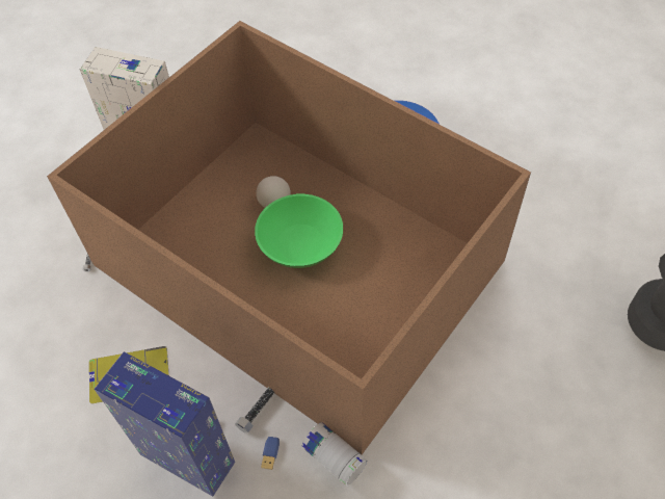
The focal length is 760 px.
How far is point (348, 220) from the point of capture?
3.159ft

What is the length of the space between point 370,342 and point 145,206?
32.7 cm

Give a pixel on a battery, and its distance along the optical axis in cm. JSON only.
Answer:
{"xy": [334, 453], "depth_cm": 76.6}

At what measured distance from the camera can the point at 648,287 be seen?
86.0 centimetres

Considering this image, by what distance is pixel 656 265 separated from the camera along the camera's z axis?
91.8 centimetres

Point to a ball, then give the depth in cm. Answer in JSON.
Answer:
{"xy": [271, 190], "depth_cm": 94.2}

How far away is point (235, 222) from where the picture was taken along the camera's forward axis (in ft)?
3.168

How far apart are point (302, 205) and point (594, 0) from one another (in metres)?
0.619

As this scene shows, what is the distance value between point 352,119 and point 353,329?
0.817 ft

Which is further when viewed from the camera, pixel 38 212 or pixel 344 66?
pixel 344 66

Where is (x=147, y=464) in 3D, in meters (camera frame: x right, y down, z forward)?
(-0.192, 0.222, 0.800)

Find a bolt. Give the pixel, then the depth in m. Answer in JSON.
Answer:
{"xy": [250, 416], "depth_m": 0.813}

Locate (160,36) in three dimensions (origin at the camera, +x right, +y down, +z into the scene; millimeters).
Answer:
(-259, -321, 1166)

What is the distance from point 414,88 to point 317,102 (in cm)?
21.8

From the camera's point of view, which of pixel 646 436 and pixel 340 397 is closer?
pixel 340 397

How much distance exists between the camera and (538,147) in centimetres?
102.8

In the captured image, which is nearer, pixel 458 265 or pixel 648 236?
pixel 458 265

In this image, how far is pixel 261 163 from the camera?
1019 mm

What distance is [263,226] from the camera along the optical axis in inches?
36.77

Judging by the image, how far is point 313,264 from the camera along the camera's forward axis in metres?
0.894

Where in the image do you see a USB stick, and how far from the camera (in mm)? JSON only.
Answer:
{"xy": [270, 452], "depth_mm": 795}
